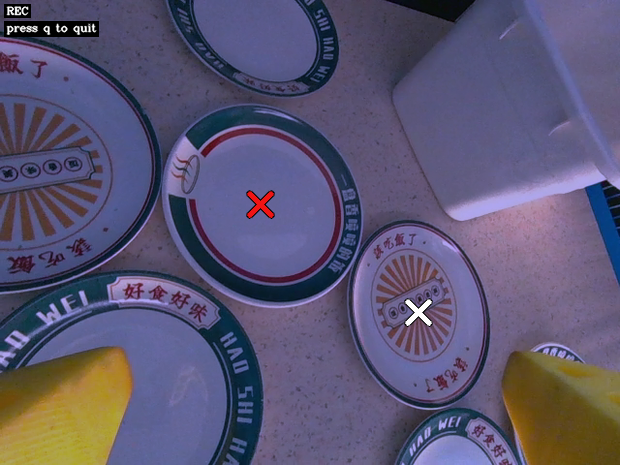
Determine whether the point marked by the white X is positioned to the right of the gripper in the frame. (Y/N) Y
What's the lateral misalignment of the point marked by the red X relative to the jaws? left 0.049 m
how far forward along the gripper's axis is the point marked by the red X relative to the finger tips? 0.238 m
